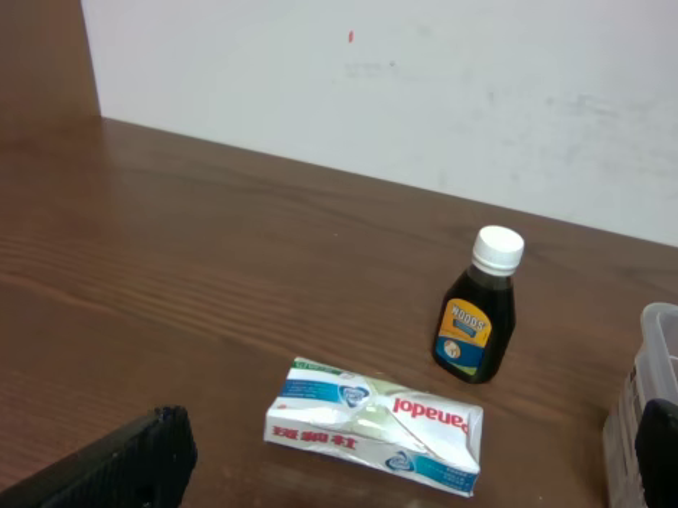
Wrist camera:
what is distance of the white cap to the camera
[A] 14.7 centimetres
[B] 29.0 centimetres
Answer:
[B] 29.0 centimetres
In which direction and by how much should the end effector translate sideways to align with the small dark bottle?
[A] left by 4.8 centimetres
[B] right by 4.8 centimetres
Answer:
[B] right by 4.8 centimetres
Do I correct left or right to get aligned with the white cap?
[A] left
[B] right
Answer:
[B] right
